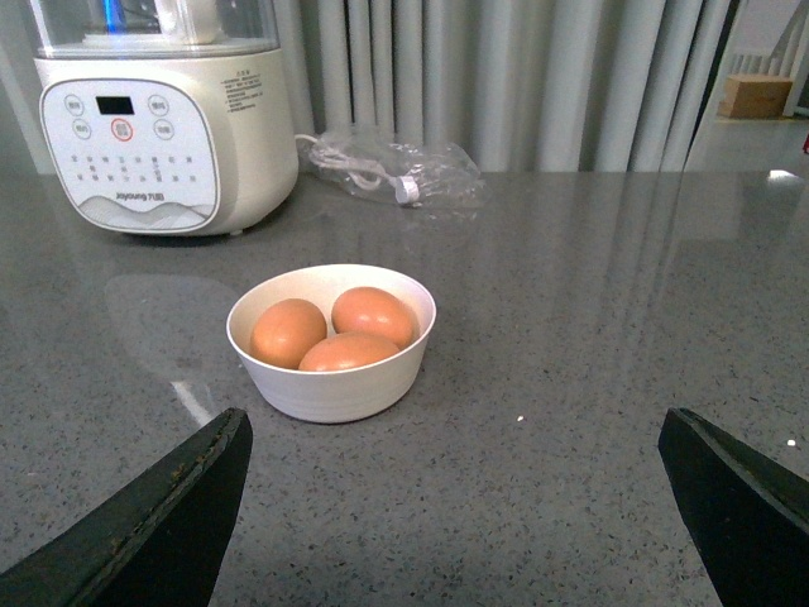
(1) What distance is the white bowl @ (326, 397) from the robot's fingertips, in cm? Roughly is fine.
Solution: That's about 16 cm.
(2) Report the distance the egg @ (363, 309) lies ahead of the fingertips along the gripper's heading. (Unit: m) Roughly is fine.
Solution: The egg @ (363, 309): 0.18 m.
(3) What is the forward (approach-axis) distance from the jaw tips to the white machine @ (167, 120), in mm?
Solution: I'd say 348 mm.
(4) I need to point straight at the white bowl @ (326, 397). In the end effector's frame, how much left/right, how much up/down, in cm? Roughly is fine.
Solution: Move the gripper 5 cm to the left and 9 cm down.
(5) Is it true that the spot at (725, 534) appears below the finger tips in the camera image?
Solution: Yes.
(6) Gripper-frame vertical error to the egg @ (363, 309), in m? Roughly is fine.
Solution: The gripper's vertical error to the egg @ (363, 309), expressed in its own frame, is 0.08 m down.
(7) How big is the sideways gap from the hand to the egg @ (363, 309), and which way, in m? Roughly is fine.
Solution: About 0.03 m to the left, I think.
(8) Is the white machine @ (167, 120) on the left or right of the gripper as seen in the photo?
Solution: I'm going with left.
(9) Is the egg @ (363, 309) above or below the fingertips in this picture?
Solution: In the picture, the egg @ (363, 309) is above the fingertips.
